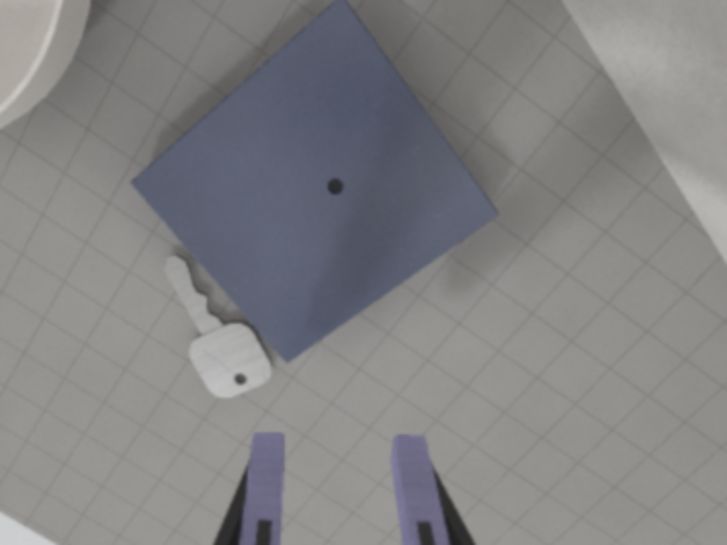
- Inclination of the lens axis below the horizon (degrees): 73 deg
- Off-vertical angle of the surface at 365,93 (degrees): 90 deg
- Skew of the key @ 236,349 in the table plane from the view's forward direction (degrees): 23 deg
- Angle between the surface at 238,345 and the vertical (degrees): 90 deg
